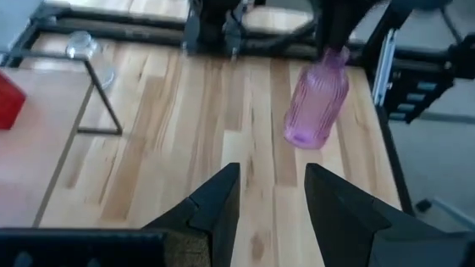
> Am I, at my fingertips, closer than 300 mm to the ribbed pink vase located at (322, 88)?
Yes
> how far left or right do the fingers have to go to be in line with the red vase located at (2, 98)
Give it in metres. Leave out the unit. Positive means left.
0.284
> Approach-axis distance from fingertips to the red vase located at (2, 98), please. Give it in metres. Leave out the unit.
0.192
